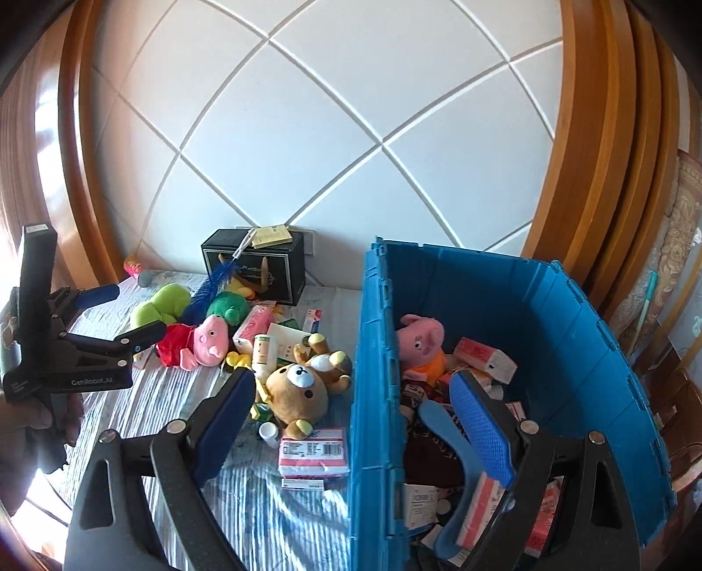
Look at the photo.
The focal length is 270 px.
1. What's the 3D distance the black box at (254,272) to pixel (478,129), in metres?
0.699 m
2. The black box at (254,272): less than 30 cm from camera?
nope
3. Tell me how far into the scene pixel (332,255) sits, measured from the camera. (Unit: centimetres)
80.0 cm
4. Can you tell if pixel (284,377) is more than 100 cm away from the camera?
nope
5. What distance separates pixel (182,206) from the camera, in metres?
0.733 m
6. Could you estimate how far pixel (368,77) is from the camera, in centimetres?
48.0 cm
